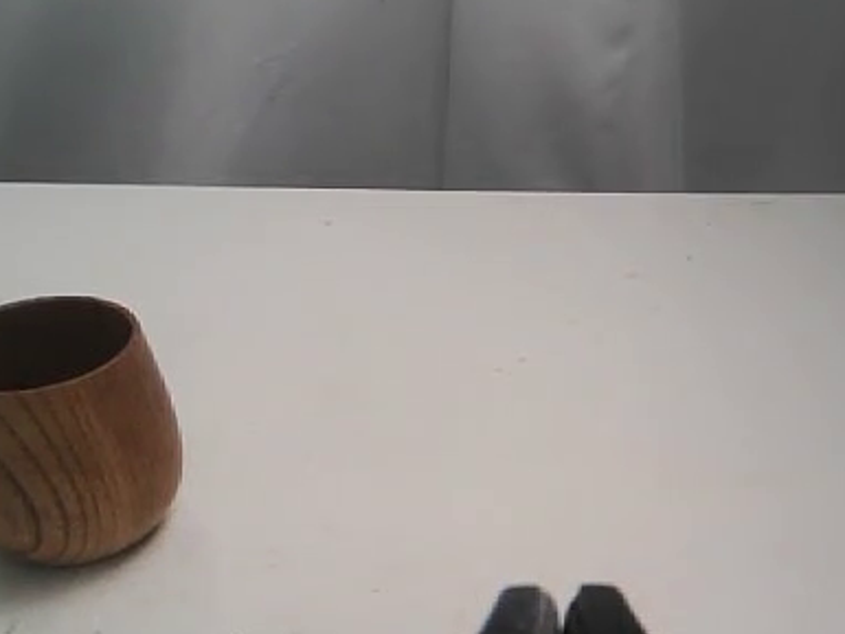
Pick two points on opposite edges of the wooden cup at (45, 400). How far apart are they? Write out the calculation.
Physical size: about 9.5 cm
Edge pixels: (13, 303), (98, 559)
Size in pixels = sqrt((98 - 13)^2 + (559 - 303)^2) = 270 px
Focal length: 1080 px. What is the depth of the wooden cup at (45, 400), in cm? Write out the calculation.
Distance from the camera = focal length * physical size / size in pixels = 1080 * 9.5 / 270 = 38.0 cm
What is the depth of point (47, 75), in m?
0.847
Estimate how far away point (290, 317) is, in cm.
54.9
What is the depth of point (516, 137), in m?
0.825
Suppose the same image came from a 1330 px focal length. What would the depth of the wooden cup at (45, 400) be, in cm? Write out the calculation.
Distance from the camera = focal length * physical size / size in pixels = 1330 * 9.5 / 270 = 46.8 cm
